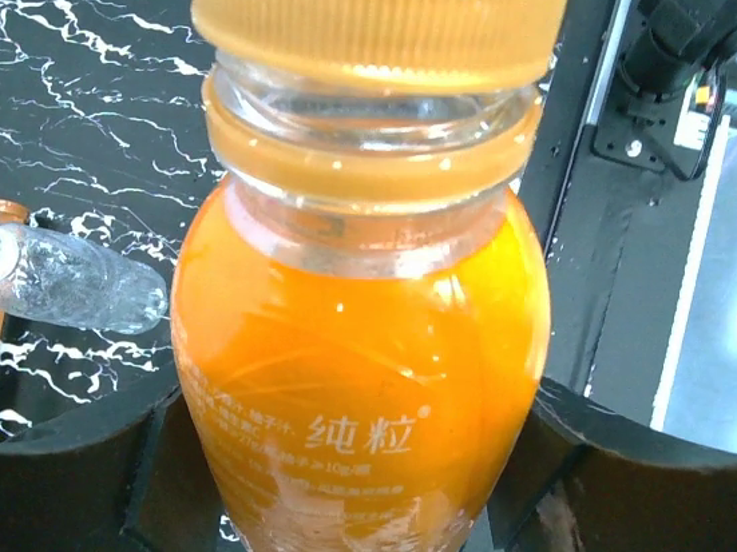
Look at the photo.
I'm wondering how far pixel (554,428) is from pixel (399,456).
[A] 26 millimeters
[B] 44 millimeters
[A] 26 millimeters
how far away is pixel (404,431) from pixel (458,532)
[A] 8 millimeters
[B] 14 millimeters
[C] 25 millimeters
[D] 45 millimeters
[D] 45 millimeters
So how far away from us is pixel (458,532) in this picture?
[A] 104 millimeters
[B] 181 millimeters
[A] 104 millimeters
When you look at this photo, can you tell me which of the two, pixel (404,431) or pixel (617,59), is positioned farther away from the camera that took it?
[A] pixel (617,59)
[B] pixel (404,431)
[A] pixel (617,59)
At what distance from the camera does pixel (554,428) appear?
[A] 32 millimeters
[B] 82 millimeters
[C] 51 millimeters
[B] 82 millimeters
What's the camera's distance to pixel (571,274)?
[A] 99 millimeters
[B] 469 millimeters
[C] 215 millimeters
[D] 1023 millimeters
[B] 469 millimeters
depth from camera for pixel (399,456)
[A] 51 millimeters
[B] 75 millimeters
[B] 75 millimeters
